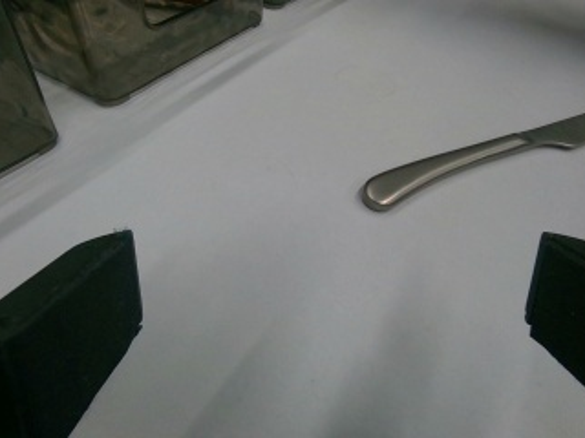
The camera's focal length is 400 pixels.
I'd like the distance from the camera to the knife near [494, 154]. approx. 21.3 cm
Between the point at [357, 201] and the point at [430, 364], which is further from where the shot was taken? the point at [357, 201]
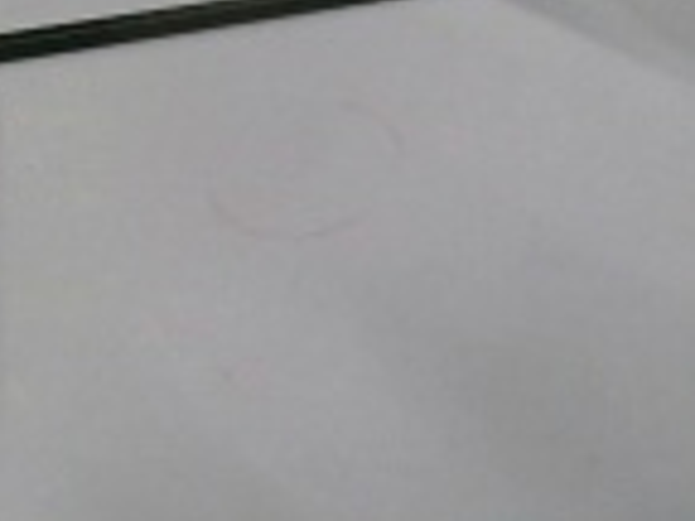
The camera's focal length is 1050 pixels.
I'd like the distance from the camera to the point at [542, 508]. approx. 15.3 cm
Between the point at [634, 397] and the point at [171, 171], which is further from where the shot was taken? the point at [171, 171]
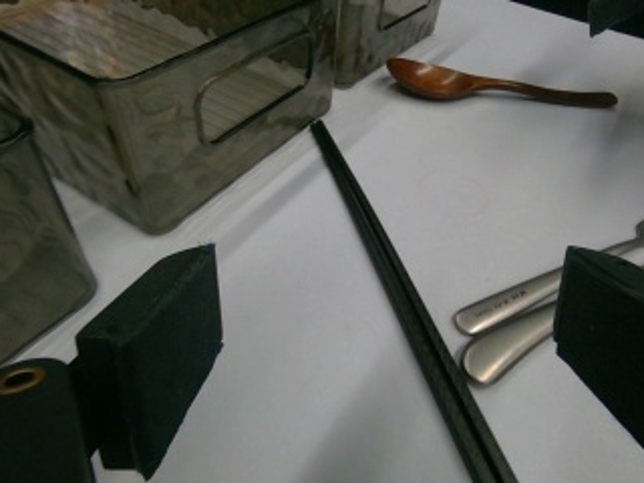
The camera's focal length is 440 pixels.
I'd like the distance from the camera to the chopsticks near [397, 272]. approx. 19.8 cm
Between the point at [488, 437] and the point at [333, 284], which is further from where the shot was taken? the point at [333, 284]
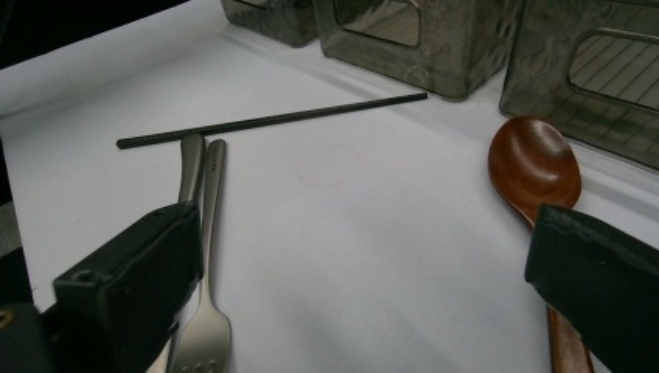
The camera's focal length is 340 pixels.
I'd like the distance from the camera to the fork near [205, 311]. approx. 15.4 cm
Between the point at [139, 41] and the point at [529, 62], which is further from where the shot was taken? the point at [139, 41]
